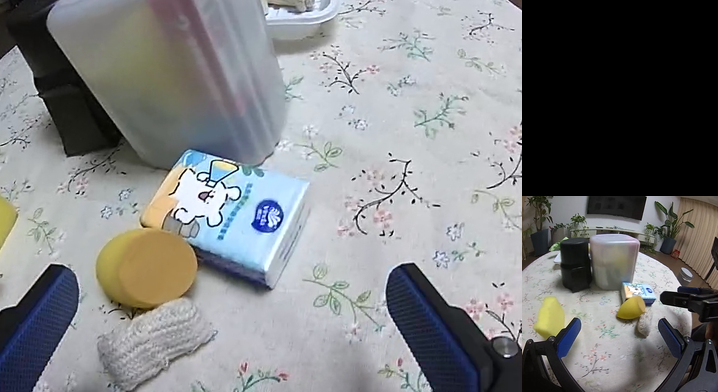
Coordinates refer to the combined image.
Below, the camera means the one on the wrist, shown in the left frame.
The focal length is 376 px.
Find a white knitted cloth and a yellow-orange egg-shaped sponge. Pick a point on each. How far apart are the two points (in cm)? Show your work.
White knitted cloth: pixel (157, 342), depth ≈ 14.9 cm
Yellow-orange egg-shaped sponge: pixel (148, 268), depth ≈ 16.2 cm
Gap across the image ≈ 3.1 cm
Depth gap = 16.2 - 14.9 = 1.3 cm
Total distance = √(gap across the image² + depth gap²) = √(3.1² + 1.3²) = 3.4 cm
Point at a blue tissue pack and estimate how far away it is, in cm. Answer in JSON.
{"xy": [236, 219], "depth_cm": 17.4}
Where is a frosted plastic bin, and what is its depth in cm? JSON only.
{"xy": [169, 48], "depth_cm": 16.7}
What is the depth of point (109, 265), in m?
0.164
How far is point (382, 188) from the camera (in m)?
0.193
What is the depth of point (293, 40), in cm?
29.8
